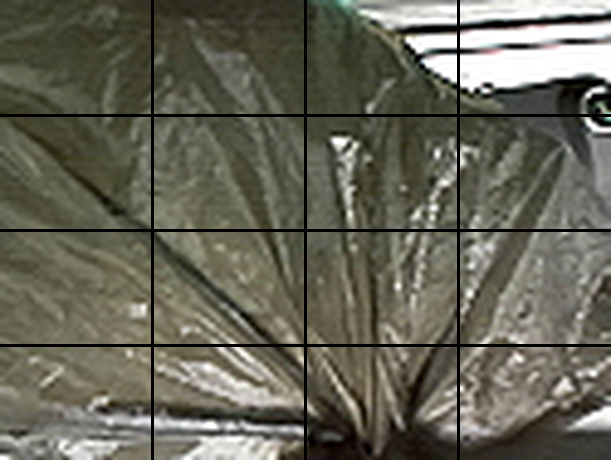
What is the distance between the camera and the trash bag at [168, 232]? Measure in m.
0.135 metres
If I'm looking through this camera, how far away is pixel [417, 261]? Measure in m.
0.135 metres
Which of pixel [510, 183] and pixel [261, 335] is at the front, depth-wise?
Pixel [261, 335]
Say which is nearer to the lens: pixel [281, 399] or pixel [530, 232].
Pixel [281, 399]
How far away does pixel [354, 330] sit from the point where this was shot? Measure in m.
0.129 metres
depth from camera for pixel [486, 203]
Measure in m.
0.146 metres
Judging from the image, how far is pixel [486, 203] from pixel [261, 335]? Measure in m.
0.082 metres
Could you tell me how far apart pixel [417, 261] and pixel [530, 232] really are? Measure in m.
0.043 metres
